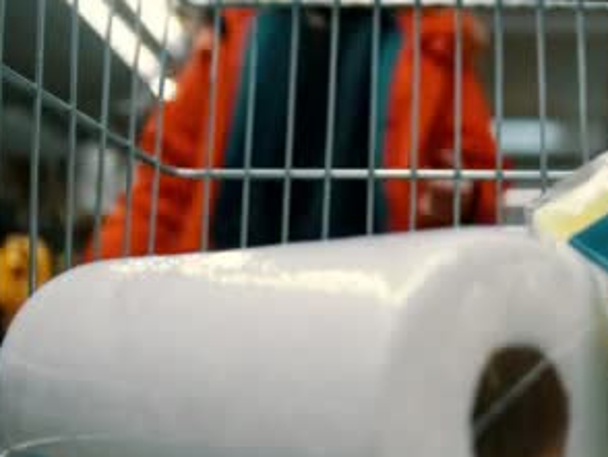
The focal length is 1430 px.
Next: overall length of the orange jacket at (195, 133). In feet, please.
~2.2 feet

What depth does the camera see the orange jacket at (195, 133) at in feet?
~7.3 feet

